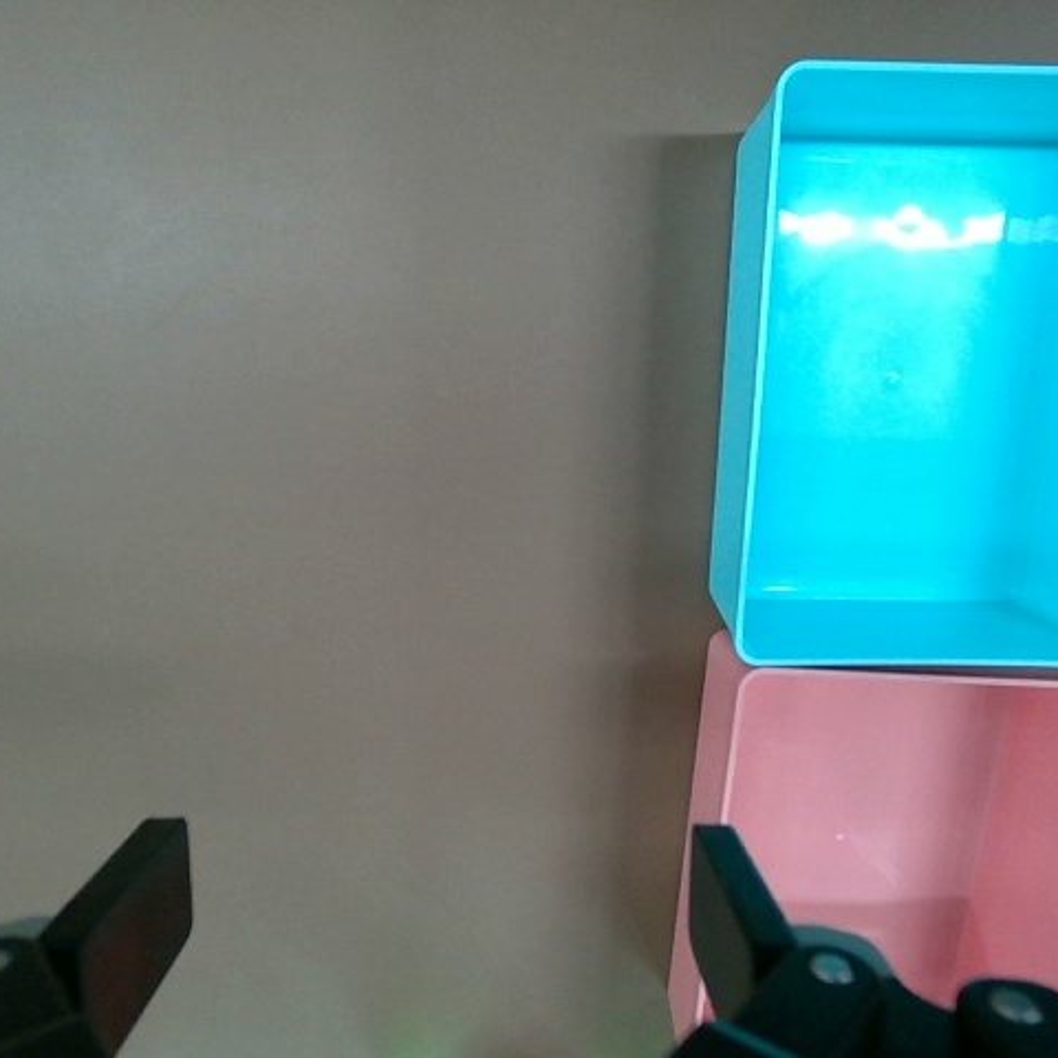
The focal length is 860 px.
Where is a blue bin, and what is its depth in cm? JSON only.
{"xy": [966, 292], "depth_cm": 54.9}
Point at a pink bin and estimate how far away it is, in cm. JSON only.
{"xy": [918, 814], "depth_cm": 62.4}
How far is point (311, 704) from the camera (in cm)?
60.0
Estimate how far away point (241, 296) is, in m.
0.541
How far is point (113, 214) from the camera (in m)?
0.529
